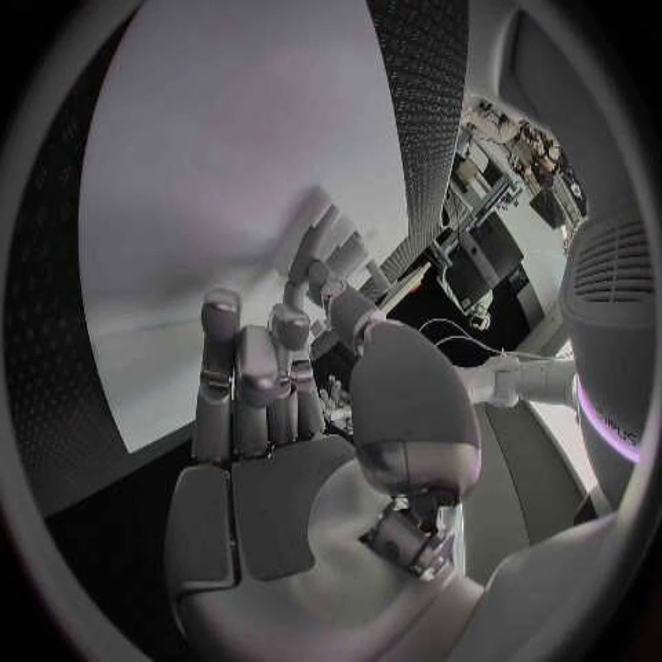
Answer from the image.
the spot at pixel <367, 142> camera range: 0.093 m.
the spot at pixel <418, 168> camera range: 0.163 m.
the spot at pixel <275, 286> camera range: 0.152 m.
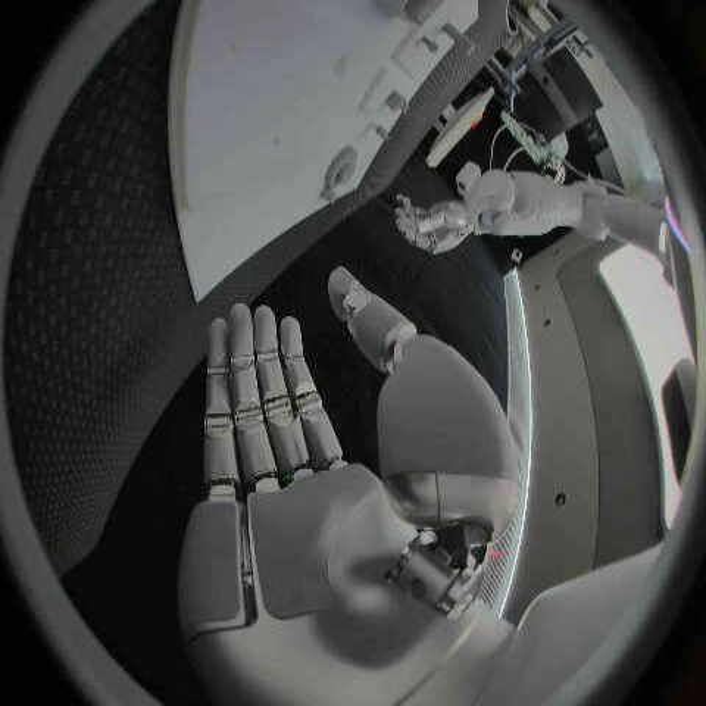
the spot at pixel <259, 141> camera range: 0.114 m.
the spot at pixel <206, 186> camera range: 0.102 m.
the spot at pixel <308, 183> camera range: 0.219 m.
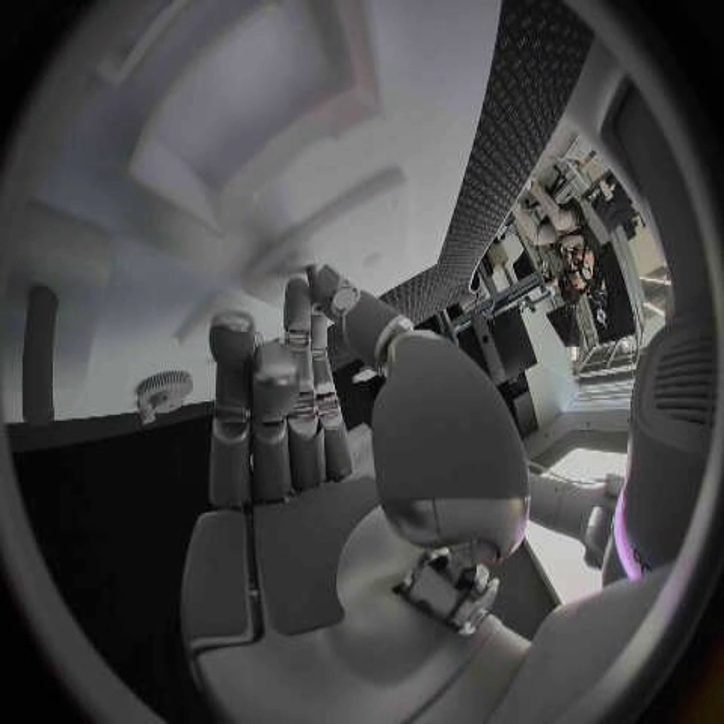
the spot at pixel <417, 154> camera range: 0.086 m.
the spot at pixel <273, 204> camera range: 0.080 m.
the spot at pixel <192, 368> camera range: 0.167 m.
